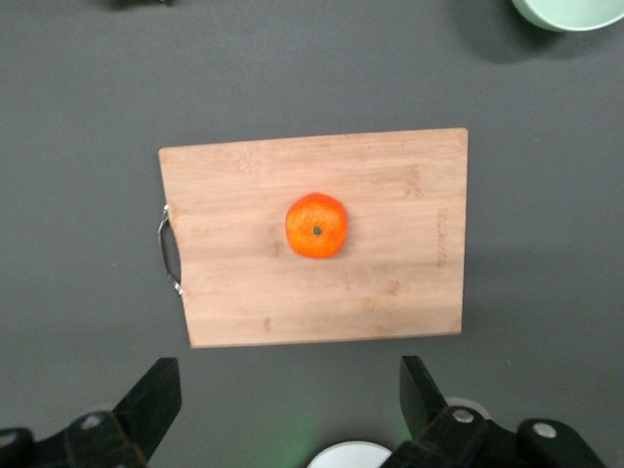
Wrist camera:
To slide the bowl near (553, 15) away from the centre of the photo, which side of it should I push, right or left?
left
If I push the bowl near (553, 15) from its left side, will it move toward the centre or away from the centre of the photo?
away from the centre
